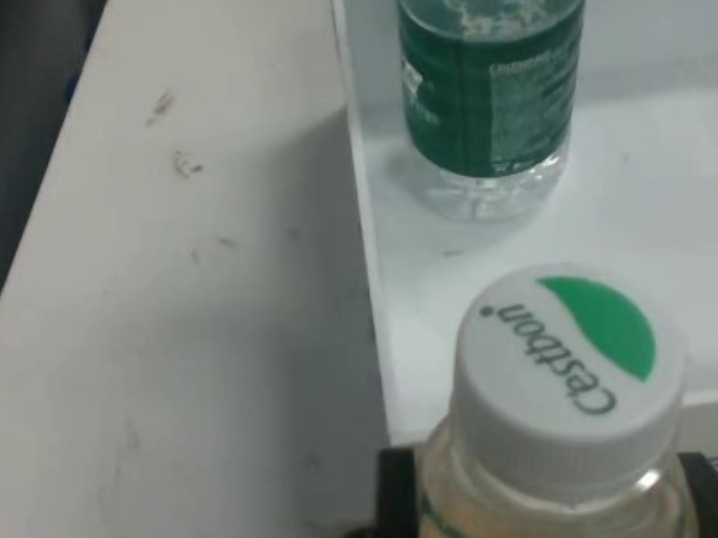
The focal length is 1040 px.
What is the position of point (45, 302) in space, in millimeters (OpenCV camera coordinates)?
(-119, 13, 400)

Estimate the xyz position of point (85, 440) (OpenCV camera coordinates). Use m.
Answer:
(-0.095, 0.060, 0.364)

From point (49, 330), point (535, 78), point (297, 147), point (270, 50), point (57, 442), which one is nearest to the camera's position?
point (535, 78)

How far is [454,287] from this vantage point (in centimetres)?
38.3

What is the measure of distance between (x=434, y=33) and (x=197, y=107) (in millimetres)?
162

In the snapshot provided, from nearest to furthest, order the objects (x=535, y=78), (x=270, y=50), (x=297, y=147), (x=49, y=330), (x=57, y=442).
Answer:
1. (x=535, y=78)
2. (x=57, y=442)
3. (x=49, y=330)
4. (x=297, y=147)
5. (x=270, y=50)

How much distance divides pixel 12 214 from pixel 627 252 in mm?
555

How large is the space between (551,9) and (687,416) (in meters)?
0.126

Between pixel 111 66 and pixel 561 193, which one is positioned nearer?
pixel 561 193

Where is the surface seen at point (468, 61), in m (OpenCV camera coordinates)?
(0.033, -0.063, 0.322)

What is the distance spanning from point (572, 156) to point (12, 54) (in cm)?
54.6

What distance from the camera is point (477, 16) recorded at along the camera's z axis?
30.9cm

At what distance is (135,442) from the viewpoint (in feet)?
1.185

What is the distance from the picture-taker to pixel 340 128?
43.6 centimetres

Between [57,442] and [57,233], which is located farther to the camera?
[57,233]

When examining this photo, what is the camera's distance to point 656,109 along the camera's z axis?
16.53 inches

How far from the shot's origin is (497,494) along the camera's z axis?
15.0cm

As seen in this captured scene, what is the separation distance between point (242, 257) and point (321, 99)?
0.086 metres

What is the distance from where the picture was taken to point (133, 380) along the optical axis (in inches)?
14.81

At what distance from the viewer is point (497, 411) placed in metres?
0.142

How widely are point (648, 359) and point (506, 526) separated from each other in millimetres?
32

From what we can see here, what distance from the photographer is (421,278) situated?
1.268 feet

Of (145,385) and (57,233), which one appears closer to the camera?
(145,385)
